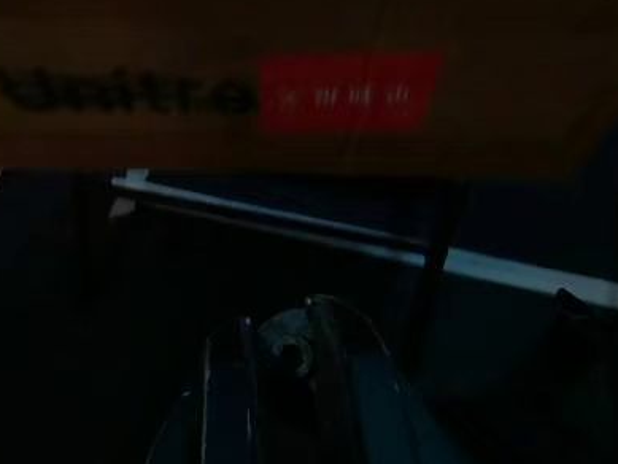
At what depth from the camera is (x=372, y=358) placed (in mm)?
82

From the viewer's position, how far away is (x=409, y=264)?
0.773m

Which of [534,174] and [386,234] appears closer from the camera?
[534,174]

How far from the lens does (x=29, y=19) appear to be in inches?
10.52

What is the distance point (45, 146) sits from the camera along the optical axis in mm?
347

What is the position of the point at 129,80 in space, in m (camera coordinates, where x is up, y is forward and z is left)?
(0.074, 0.305, 0.087)

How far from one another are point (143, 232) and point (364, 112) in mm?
502

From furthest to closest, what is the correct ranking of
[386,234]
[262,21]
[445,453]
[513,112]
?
[386,234]
[513,112]
[262,21]
[445,453]

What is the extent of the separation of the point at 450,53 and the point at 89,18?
0.163 metres

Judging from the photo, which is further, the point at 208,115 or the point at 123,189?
the point at 123,189

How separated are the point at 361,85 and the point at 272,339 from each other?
237mm

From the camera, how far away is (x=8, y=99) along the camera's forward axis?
0.311 meters

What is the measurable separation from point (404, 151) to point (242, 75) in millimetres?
110

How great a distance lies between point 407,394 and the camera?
0.254ft

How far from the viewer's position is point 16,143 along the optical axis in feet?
1.131

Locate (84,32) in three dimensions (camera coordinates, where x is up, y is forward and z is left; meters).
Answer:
(0.088, 0.276, 0.099)

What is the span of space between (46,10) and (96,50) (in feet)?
0.094

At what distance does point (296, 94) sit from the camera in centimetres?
32.2

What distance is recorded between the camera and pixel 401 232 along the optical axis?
31.25 inches

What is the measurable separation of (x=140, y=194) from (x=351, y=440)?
0.767m

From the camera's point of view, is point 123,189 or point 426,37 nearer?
point 426,37

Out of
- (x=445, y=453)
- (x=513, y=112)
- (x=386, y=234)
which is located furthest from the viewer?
(x=386, y=234)

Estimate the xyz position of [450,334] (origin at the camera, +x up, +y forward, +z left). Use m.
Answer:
(-0.113, 0.729, -0.153)
